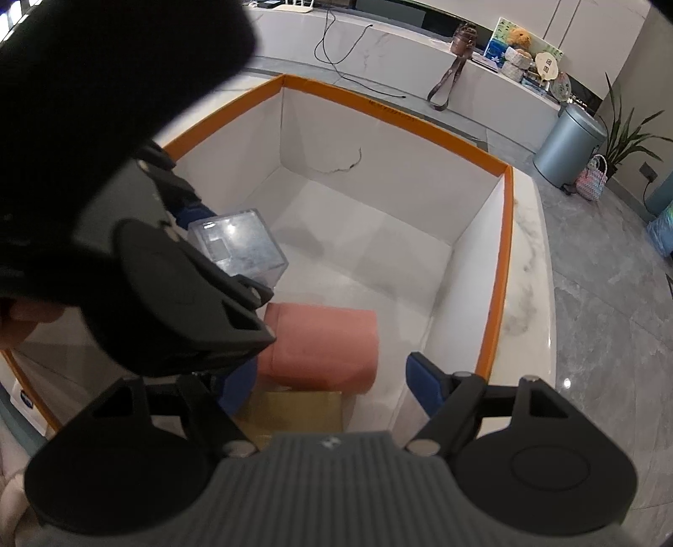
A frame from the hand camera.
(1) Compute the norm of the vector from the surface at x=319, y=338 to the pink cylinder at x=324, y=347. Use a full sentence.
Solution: A string stretched from the surface at x=319, y=338 to the pink cylinder at x=324, y=347 would measure 0.6cm.
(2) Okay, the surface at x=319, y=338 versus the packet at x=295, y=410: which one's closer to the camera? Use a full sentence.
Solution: Between the packet at x=295, y=410 and the surface at x=319, y=338, the nearer to the camera turns out to be the packet at x=295, y=410.
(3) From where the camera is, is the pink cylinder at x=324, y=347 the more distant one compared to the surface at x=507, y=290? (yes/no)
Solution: no
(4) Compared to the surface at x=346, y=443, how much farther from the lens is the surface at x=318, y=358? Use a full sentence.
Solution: The surface at x=318, y=358 is more remote from the camera than the surface at x=346, y=443 by 11.2cm.
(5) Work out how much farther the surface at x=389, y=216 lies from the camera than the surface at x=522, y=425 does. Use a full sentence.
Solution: Measured from the camera, the surface at x=389, y=216 sits behind the surface at x=522, y=425 by 24.4cm.
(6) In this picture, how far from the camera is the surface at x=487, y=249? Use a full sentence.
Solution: Seen from the camera, the surface at x=487, y=249 lies at a depth of 19.2cm.
